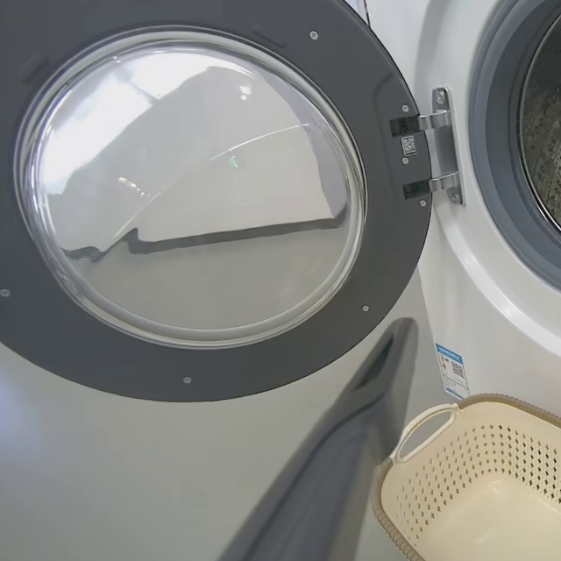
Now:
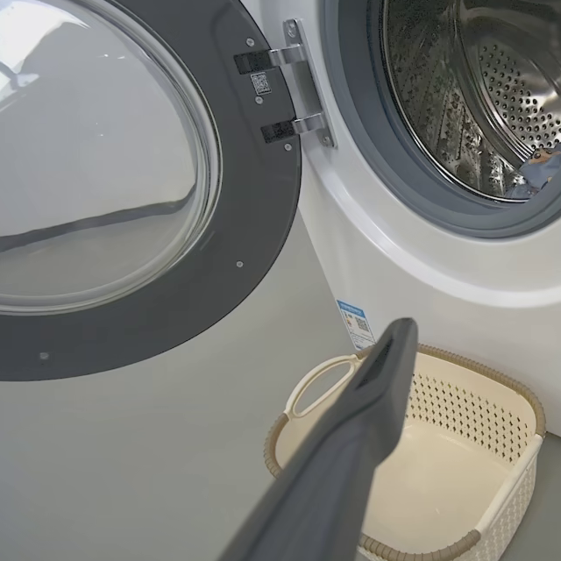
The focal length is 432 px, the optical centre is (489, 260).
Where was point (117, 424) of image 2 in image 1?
[218, 441]
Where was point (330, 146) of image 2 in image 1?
[457, 203]
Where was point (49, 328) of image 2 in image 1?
[199, 359]
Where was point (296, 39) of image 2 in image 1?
[444, 106]
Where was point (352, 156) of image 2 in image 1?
[479, 215]
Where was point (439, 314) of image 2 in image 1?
[547, 374]
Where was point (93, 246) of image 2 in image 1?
[249, 287]
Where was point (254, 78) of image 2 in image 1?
[404, 141]
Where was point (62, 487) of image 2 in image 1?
[166, 499]
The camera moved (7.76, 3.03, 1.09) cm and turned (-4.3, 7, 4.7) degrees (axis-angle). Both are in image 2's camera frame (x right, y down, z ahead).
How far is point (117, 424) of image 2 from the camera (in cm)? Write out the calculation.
In image 1: (218, 441)
Lens distortion: too large to triangulate
Depth by eye ≈ 67.0 cm
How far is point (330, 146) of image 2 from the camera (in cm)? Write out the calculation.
In image 1: (457, 203)
Lens distortion: small
With the camera's turn undone = (457, 203) rotated by (4.3, -7, -4.7) degrees = (396, 173)
Parallax in x = 396 - 330 = 66 px
Pixels from centre = 396 - 489 = -93 px
Depth = (focal length × move right - pixels from centre × move ahead) / parallax = (432 × 7.76 - (-93) × 1.09) / 66 = (3352.32 - (-101.37)) / 66 = 3453.69 / 66 = 52.3 cm
